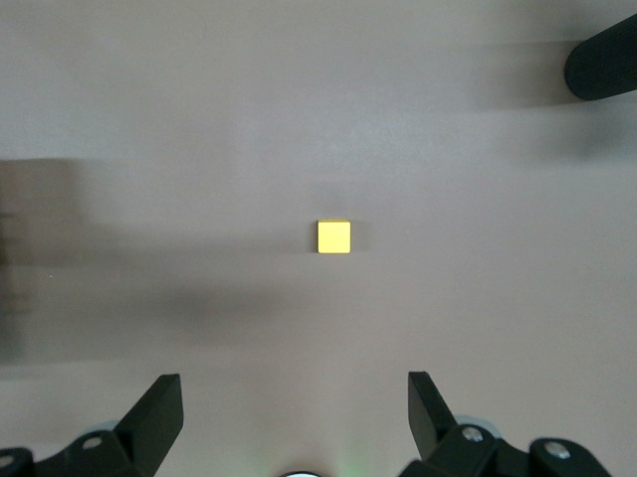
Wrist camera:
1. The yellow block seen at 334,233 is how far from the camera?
approximately 61.8 centimetres
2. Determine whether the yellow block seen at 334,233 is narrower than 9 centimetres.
yes
